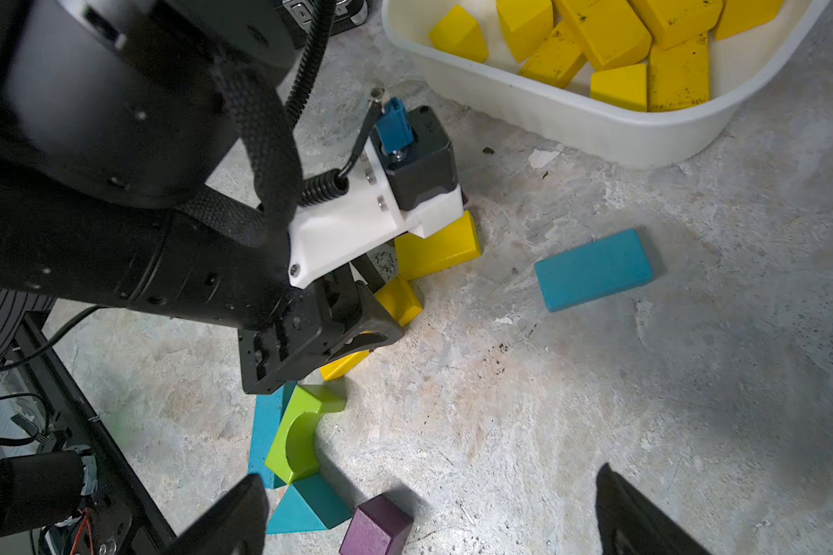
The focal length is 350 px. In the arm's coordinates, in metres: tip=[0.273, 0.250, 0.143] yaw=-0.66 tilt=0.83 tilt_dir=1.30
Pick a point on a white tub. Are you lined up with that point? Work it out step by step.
White tub: pixel (591, 123)
Spot straight below the gripper: (510, 444)
Error right in the image ≈ 0.062 m
Error up in the image ≈ 0.158 m
Image right, in the arm's axes = (cos(yaw), sin(yaw)) = (cos(-0.66), sin(-0.66)) = (0.790, -0.613)
Image up, in the arm's axes = (-sin(yaw), cos(yaw)) = (0.613, 0.790)
Move = error right × image right + error up × image up = 0.062 × (0.790, -0.613) + 0.158 × (0.613, 0.790) = (0.146, 0.087) m
New position = tip + move = (0.273, 0.250) + (0.146, 0.087) = (0.419, 0.337) m
Distance to move = √(0.146² + 0.087²) = 0.170 m
Lined up (within 0.02 m)? 0.170 ≥ 0.02, so no
